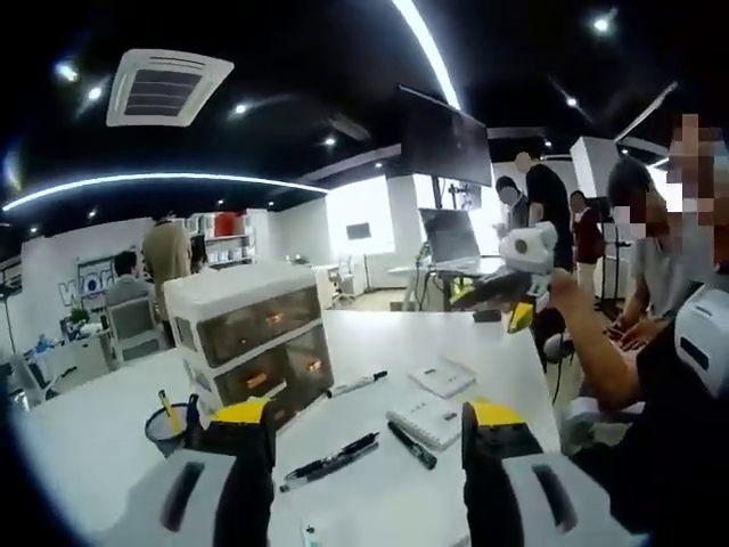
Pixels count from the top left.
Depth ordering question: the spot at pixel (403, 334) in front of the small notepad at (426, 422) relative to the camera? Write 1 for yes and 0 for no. 0
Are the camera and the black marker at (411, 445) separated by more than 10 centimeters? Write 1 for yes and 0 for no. 1
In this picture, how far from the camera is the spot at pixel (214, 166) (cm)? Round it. Roughly 300 centimeters from the viewpoint.
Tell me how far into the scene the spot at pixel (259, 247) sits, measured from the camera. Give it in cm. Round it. Close to 524 centimeters.
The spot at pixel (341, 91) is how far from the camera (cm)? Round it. It's 210 centimeters away.
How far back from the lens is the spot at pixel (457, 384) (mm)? About 372 millimeters from the camera.
